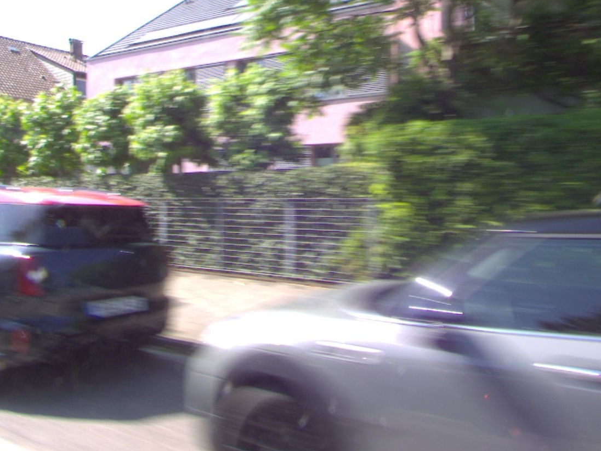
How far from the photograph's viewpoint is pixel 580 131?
611 cm

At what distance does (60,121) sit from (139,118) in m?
3.24

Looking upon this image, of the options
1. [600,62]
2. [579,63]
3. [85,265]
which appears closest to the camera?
[85,265]

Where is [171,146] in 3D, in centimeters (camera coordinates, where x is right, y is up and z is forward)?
(-241, 143, 1005)

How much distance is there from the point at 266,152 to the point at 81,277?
17.6 ft

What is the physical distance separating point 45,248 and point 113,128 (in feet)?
25.5

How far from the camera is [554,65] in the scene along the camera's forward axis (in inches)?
398

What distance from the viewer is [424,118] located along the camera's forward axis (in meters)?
8.92

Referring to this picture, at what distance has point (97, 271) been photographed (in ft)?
14.3

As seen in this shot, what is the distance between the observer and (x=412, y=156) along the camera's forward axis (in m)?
7.16

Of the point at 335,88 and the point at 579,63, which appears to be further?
the point at 579,63

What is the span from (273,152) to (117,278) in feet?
17.3

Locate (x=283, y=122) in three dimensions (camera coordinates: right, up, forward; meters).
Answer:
(-0.31, 1.77, 9.50)

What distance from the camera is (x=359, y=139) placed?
8399 mm

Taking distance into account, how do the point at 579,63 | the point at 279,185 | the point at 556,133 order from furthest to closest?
the point at 579,63 > the point at 279,185 > the point at 556,133

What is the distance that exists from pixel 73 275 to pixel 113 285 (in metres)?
0.33

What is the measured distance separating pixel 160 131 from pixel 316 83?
118 inches

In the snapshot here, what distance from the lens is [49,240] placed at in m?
4.12

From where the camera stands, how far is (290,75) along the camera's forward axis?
10.7 m

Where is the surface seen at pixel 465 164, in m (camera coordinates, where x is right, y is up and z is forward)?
(2.14, 0.76, 6.92)

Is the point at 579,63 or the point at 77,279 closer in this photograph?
the point at 77,279

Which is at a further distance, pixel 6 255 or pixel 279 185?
pixel 279 185

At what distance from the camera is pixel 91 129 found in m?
11.4
